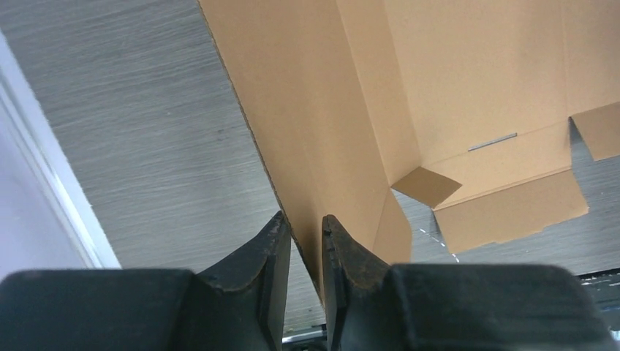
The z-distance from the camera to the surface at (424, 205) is 410 millimeters.
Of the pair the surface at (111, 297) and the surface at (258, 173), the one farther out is the surface at (258, 173).
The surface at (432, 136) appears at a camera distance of 377 millimeters.
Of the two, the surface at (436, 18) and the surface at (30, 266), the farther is the surface at (30, 266).
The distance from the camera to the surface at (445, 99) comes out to 363 millimeters.
